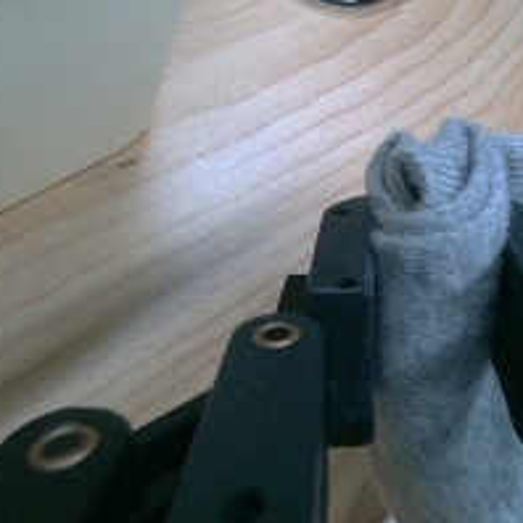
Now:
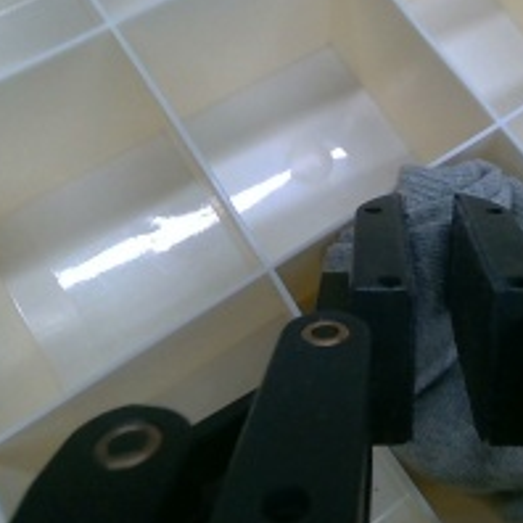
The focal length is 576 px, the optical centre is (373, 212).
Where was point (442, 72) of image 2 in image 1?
out of view
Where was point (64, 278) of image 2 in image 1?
out of view
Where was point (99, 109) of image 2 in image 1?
out of view
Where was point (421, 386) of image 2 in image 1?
on the gripper
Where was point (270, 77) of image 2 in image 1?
out of view
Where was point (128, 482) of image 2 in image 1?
on the gripper
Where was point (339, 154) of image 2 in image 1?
out of view
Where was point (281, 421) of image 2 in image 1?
on the gripper
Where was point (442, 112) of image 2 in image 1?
out of view
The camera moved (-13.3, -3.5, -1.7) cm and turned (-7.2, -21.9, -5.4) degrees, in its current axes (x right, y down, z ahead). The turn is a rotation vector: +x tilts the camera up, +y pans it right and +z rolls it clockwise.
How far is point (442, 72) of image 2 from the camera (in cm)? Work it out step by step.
Same point in image 1: out of view, so can't triangulate
Depth by eye ≈ 13.1 cm
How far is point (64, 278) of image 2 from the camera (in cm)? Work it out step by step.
Same point in image 1: out of view, so can't triangulate
Depth by eye ≈ 15.2 cm
